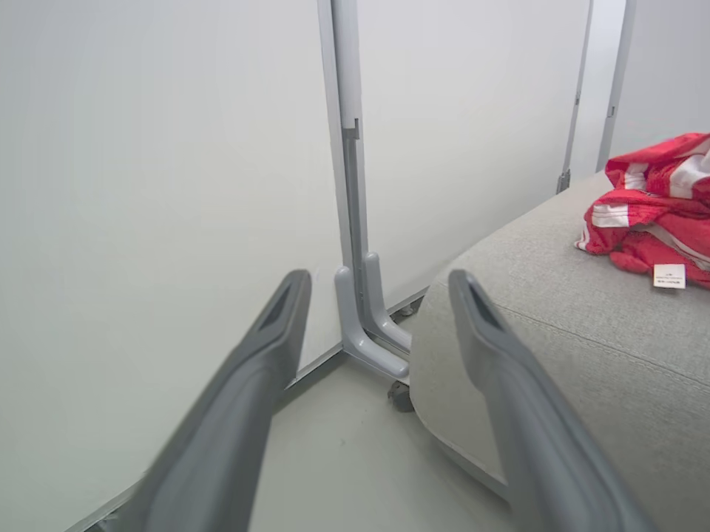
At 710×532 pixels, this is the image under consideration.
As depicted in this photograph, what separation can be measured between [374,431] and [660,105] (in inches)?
52.38

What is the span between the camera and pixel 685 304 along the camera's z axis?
302 millimetres

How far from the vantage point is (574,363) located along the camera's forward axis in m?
0.319

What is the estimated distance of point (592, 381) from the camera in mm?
306

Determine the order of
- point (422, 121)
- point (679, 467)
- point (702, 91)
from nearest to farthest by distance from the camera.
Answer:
point (679, 467)
point (422, 121)
point (702, 91)

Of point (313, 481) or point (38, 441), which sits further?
point (313, 481)

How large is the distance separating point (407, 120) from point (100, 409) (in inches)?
26.38

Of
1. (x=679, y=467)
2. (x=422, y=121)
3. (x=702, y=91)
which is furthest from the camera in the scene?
(x=702, y=91)

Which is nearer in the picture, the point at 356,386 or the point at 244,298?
the point at 244,298

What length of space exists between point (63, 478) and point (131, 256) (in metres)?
0.291

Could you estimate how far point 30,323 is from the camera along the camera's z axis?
0.400m

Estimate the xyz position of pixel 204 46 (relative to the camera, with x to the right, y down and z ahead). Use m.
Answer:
(-0.178, -0.260, 0.430)

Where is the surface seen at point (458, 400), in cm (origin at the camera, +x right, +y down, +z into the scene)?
(12.7, 16.5, 43.4)

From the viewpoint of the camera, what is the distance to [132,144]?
414 mm

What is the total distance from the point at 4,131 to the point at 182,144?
159 mm

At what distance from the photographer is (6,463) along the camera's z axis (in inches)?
16.48

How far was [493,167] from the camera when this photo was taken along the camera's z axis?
987 mm

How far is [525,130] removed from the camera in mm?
1052

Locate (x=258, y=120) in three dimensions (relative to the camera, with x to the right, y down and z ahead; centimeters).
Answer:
(-13.1, -20.1, 50.2)

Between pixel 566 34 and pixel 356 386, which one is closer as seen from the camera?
pixel 356 386

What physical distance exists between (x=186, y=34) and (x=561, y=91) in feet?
3.967

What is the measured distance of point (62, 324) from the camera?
42.0 cm

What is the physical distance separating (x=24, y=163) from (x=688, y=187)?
0.638 m
